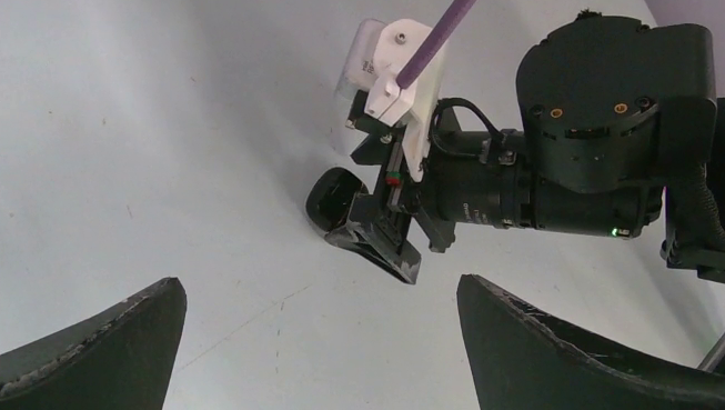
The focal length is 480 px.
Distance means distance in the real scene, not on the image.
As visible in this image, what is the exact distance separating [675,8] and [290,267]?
763 millimetres

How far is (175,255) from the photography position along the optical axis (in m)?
0.323

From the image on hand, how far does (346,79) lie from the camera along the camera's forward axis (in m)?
0.231

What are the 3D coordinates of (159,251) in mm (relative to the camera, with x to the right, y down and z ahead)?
(-141, 32, 318)

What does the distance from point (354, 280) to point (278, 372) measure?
96 millimetres

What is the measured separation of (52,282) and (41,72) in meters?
0.144

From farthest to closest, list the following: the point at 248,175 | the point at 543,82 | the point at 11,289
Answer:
1. the point at 248,175
2. the point at 11,289
3. the point at 543,82

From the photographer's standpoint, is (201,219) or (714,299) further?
(714,299)

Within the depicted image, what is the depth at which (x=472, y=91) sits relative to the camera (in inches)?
20.50

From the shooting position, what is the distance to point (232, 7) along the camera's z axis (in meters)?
0.400

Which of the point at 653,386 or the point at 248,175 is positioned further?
the point at 248,175

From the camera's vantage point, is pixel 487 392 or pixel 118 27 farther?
pixel 118 27

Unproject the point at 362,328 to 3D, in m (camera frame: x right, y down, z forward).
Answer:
(-0.001, 0.099, 0.382)

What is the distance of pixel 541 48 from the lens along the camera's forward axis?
0.700 ft

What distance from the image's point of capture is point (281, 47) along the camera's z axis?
41.4 centimetres

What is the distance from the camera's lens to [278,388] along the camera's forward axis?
33.4 cm

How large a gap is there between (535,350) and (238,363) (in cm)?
27.4

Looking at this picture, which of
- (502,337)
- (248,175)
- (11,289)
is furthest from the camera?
(248,175)

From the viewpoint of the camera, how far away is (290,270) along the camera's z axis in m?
0.364

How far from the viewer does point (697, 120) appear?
193 millimetres

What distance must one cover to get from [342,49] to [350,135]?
8.5 cm

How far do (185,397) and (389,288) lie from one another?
18.1cm

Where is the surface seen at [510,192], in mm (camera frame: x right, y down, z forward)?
(81, -6, 271)
